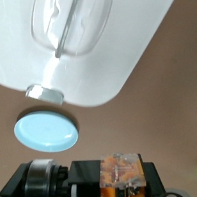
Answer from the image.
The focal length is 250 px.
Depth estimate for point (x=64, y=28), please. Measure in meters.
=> It's 0.342 m away.
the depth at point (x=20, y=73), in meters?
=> Approximately 0.405 m.
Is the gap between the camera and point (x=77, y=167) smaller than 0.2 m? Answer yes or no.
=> Yes
